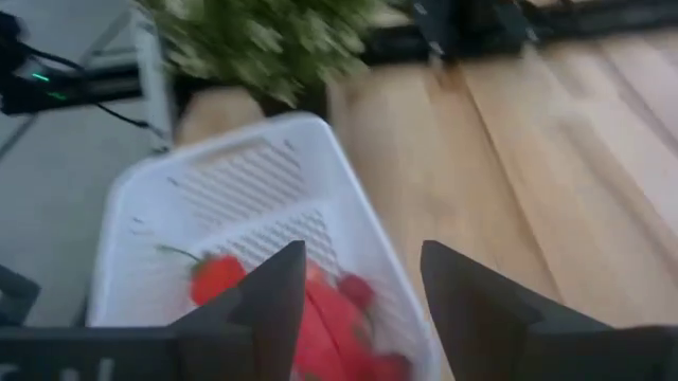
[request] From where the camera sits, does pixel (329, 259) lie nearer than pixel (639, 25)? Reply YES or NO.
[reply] YES
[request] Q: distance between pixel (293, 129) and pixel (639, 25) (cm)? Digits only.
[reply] 44.1
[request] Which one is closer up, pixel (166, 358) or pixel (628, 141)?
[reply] pixel (166, 358)
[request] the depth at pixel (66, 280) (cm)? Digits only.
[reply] 28.6
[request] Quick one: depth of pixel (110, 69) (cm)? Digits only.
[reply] 48.3
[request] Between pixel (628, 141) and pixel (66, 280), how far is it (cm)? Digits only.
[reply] 50.2
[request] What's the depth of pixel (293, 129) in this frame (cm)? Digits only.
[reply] 25.1
